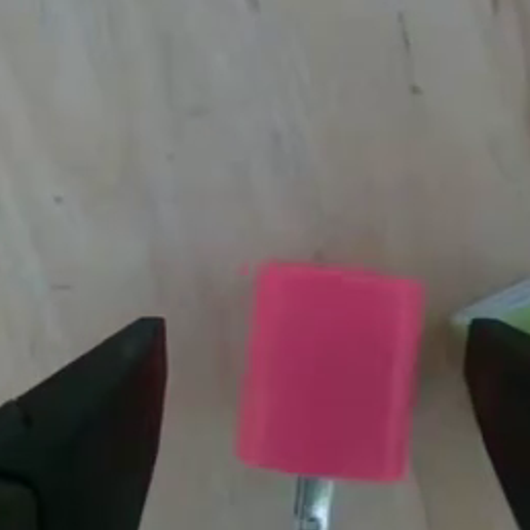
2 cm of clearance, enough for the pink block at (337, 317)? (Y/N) N
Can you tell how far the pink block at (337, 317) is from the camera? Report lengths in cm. 12.6 cm
